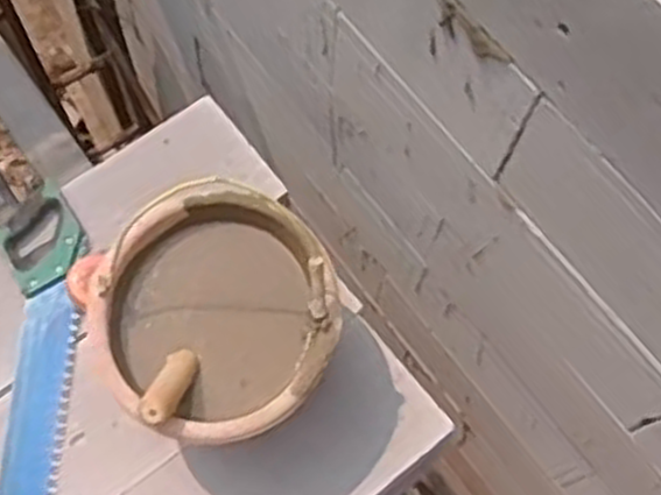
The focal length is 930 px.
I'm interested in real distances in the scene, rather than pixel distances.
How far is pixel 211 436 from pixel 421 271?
594mm

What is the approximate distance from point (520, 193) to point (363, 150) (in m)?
0.403

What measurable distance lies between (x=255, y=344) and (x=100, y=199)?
0.377m

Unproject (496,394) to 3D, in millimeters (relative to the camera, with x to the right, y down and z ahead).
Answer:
(280, 248, 1591)

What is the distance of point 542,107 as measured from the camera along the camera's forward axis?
90.9 cm

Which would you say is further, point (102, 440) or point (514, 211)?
point (102, 440)

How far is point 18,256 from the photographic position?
129.9 cm

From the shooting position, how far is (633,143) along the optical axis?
0.824m

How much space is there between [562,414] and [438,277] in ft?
0.909

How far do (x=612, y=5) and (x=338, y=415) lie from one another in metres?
0.693

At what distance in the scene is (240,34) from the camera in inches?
62.96

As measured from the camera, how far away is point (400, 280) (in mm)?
1656

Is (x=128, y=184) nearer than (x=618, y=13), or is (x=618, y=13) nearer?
(x=618, y=13)

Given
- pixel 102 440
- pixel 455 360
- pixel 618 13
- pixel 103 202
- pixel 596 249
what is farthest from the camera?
pixel 455 360

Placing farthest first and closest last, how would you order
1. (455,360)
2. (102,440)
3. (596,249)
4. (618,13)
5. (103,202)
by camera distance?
(455,360)
(103,202)
(102,440)
(596,249)
(618,13)

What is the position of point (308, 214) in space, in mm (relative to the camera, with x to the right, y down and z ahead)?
(-45, -66, 1878)

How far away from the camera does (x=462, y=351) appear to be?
1.597 meters

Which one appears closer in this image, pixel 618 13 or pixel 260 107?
pixel 618 13

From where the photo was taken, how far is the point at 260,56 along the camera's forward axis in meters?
1.584

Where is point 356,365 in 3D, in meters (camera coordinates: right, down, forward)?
(0.034, 0.158, 1.257)

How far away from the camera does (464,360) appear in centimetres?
162.6

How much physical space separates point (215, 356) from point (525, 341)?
1.484 feet

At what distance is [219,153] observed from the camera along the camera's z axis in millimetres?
1380
